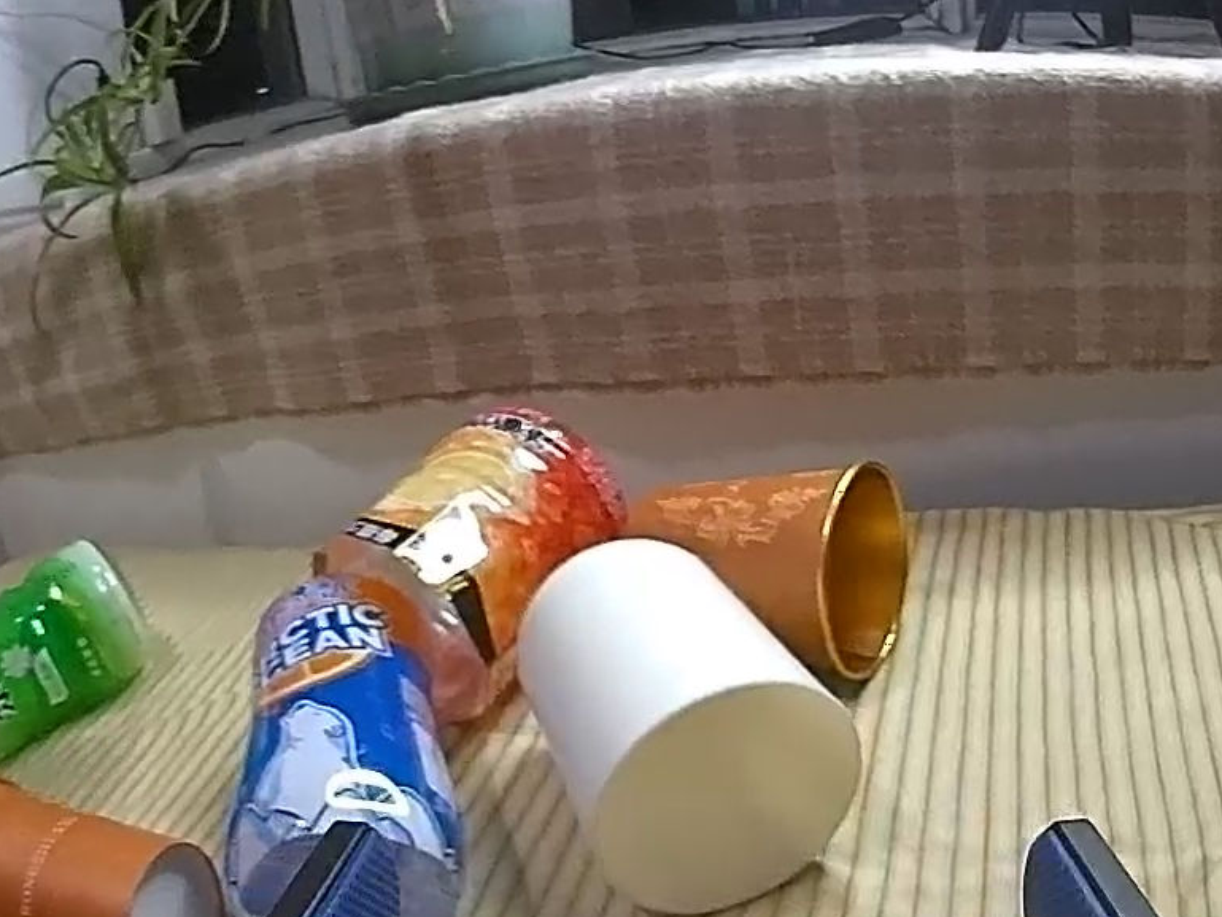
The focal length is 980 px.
(1) If x were measured leftward from the right edge, which of the green bottle near 56,644 and the image centre would have the higher x, the centre or the object? Return JSON.
Solution: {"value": "the object"}
(2) To line the white cup near 709,766 up horizontally with the green bottle near 56,644 in the image, which way should it not slide, right or left? Return JSON.
Solution: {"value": "right"}
(3) In a nearest-first ordering of the green bottle near 56,644 and the white cup near 709,766 by distance from the camera, would placing the white cup near 709,766 first be wrong or correct? Return JSON.
Solution: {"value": "correct"}
